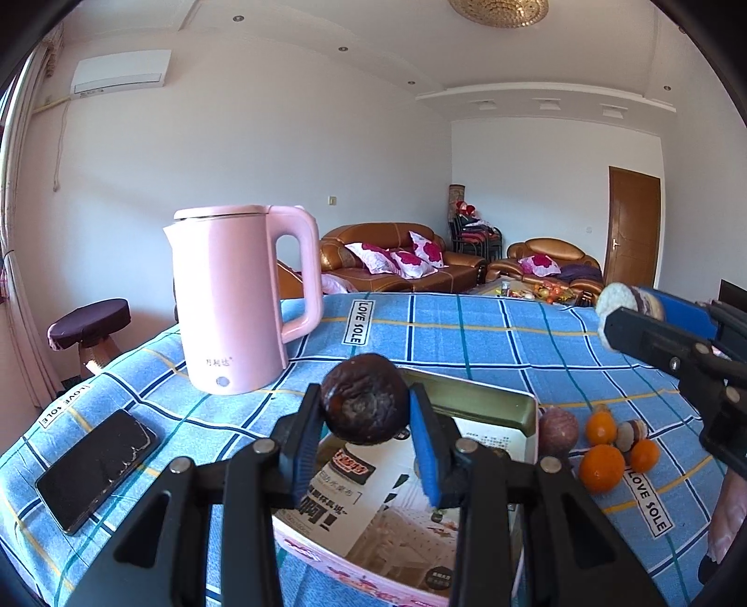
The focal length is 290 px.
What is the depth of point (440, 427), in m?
0.087
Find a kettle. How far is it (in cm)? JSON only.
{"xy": [234, 331], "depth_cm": 29.4}
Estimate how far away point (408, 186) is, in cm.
343.0
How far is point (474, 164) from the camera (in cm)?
384.2
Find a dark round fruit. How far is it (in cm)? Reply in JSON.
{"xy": [364, 392], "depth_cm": 10.5}
